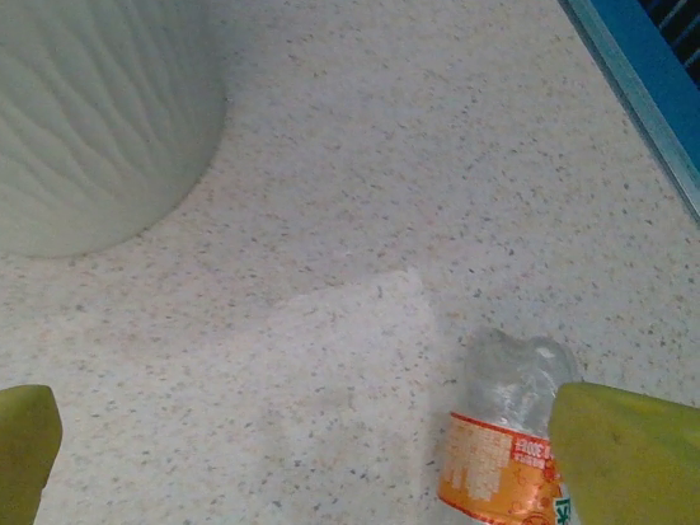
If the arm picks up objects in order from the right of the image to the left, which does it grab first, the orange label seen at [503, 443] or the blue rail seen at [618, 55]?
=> the blue rail
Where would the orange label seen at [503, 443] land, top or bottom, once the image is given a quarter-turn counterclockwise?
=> top
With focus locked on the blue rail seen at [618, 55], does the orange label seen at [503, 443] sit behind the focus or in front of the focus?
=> in front of the focus
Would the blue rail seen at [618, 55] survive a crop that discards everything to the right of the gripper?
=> no
